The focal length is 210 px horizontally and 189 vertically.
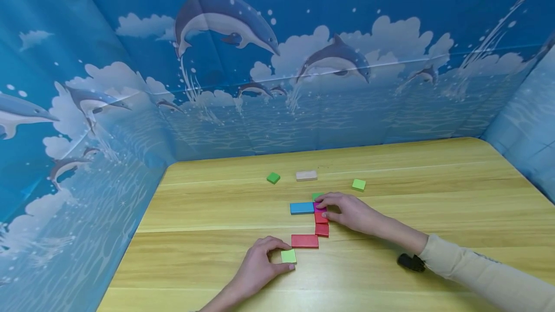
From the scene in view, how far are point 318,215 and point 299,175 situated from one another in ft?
0.442

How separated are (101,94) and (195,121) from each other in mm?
213

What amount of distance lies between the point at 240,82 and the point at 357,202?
1.259ft

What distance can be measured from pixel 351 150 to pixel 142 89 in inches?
23.84

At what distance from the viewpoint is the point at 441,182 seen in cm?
52.9

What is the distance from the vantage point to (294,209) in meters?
0.530

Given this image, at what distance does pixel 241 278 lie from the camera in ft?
1.260

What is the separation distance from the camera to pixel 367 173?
57.5 cm

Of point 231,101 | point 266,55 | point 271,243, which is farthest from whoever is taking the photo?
point 231,101

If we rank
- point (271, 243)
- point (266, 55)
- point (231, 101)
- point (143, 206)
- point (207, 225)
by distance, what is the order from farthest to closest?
point (143, 206) > point (207, 225) > point (231, 101) > point (271, 243) > point (266, 55)

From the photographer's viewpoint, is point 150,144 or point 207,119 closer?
point 207,119

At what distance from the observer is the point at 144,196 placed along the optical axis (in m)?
0.613

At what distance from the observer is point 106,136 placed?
1.563 ft

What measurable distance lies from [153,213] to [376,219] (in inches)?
23.47

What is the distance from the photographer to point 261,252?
413 millimetres

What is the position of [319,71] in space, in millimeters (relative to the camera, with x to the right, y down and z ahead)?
(103, -194, 429)

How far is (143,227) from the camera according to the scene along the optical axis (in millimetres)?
587

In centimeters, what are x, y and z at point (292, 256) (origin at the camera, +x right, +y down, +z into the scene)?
(4.8, 24.5, 45.1)

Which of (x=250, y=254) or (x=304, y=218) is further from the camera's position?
(x=304, y=218)

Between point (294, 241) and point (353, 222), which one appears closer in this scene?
point (353, 222)

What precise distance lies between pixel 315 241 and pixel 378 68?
17.12 inches

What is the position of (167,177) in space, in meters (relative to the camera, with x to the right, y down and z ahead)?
(-0.347, 0.083, 0.700)

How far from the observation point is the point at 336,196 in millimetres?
469
